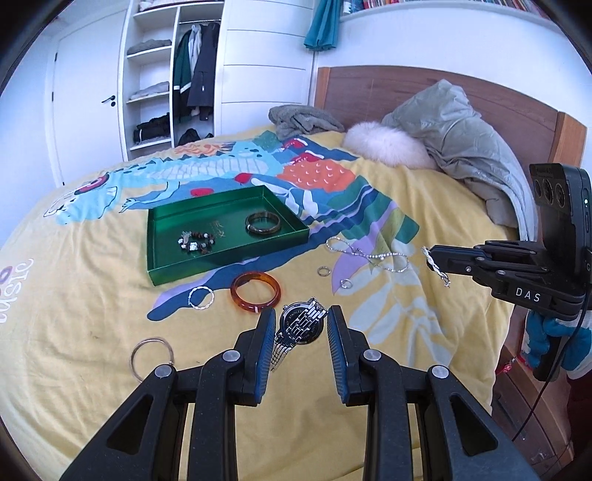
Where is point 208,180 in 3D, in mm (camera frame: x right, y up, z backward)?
(-284, 219, -631)

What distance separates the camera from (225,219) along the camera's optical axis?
486 mm

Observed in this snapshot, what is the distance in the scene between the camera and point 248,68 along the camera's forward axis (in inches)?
47.22

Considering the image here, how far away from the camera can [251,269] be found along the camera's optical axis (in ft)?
1.239

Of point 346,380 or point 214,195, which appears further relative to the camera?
point 214,195

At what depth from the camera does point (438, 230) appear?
1.235 ft

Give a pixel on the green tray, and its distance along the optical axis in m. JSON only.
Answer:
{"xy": [226, 261], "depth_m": 0.370}

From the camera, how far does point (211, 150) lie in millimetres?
925

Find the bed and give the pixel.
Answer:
(93,296)

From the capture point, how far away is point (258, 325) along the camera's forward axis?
0.100m

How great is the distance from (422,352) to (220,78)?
178.9cm

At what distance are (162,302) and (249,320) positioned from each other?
0.144 m

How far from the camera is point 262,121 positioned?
1.518 m

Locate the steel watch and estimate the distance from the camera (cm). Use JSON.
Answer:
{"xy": [300, 328], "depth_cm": 11.4}

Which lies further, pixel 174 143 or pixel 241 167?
pixel 174 143

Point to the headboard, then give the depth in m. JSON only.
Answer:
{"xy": [395, 86], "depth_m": 0.777}

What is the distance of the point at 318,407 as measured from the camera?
0.706 ft

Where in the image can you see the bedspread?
(74, 296)

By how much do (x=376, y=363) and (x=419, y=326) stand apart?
28.2 cm

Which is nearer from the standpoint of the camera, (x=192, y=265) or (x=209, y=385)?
(x=209, y=385)

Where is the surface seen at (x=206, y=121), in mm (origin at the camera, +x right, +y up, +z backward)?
(-798, 1099, -1570)

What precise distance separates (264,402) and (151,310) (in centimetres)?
21.4
